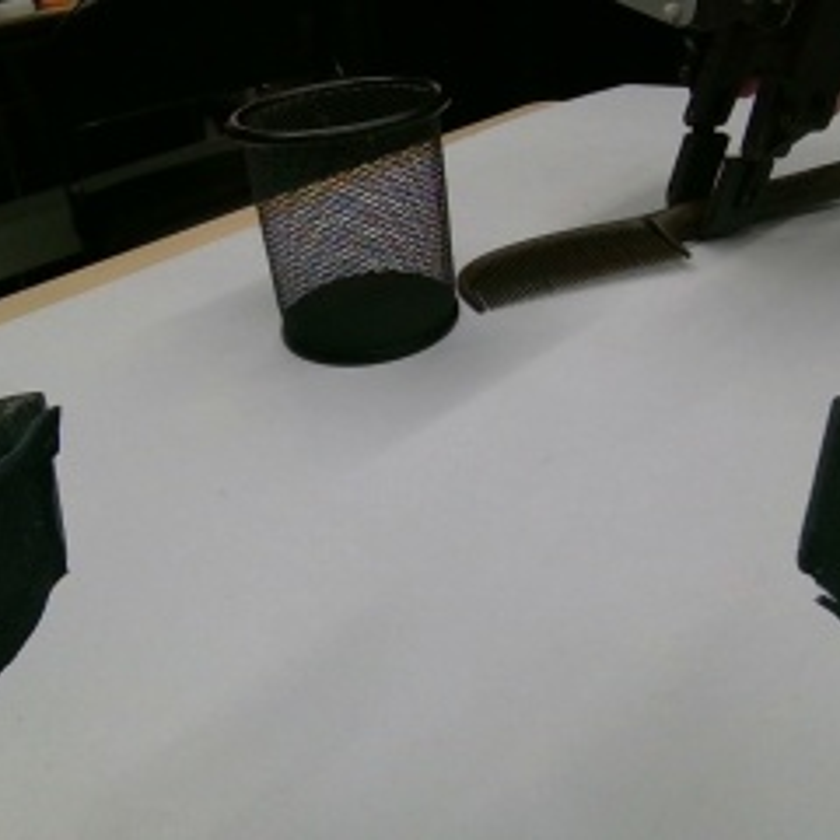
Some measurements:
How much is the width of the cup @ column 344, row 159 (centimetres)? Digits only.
7.5
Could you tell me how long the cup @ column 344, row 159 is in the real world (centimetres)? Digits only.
11.9
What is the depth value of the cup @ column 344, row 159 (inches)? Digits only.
11.2
